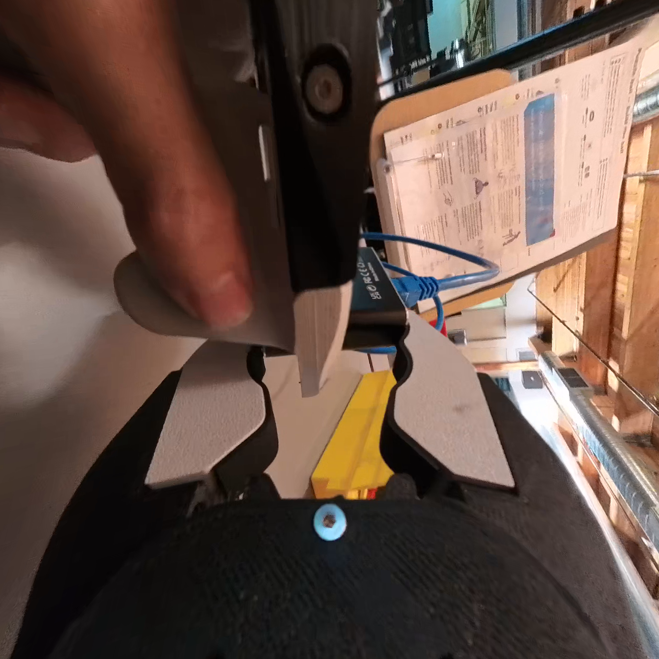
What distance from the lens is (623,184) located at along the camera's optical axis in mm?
4051

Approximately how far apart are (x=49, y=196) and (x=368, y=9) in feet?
0.519

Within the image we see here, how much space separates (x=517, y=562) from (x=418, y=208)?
1.498 feet

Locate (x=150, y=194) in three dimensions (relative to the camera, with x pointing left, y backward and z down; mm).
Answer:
(32, -49, -24)

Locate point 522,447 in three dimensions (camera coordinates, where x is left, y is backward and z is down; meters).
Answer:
(-0.047, -0.067, 0.029)

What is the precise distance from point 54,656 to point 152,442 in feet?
0.115

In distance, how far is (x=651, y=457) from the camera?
395.1 centimetres

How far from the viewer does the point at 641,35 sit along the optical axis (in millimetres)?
2564

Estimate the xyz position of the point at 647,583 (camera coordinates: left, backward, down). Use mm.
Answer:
(-4738, -4115, 3778)

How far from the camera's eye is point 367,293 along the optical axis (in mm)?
113

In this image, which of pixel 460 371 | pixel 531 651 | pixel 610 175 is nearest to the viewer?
pixel 531 651

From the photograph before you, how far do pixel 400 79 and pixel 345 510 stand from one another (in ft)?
10.877

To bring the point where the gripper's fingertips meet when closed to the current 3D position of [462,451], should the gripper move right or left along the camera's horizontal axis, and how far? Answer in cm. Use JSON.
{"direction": "right", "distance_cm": 3.2}

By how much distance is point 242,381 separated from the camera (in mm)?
86

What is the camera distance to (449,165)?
0.417 m

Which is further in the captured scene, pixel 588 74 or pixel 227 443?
pixel 588 74

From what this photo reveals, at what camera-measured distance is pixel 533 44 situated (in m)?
0.602

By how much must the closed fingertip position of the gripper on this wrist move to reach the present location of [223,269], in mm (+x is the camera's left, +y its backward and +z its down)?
(23, 84, -5)

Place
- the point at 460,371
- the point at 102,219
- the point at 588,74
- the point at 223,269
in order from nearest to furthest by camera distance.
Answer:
the point at 223,269
the point at 460,371
the point at 102,219
the point at 588,74

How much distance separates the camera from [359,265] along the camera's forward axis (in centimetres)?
12.7

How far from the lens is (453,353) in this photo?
0.098 m

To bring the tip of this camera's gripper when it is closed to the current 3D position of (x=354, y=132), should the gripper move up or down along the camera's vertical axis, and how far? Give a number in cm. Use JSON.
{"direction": "up", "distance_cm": 2.4}

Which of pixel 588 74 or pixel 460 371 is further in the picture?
pixel 588 74

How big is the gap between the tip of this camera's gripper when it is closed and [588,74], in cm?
59.6

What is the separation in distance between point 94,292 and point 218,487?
128mm

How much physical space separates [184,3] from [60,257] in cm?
12.8

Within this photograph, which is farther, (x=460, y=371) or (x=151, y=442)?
(x=460, y=371)
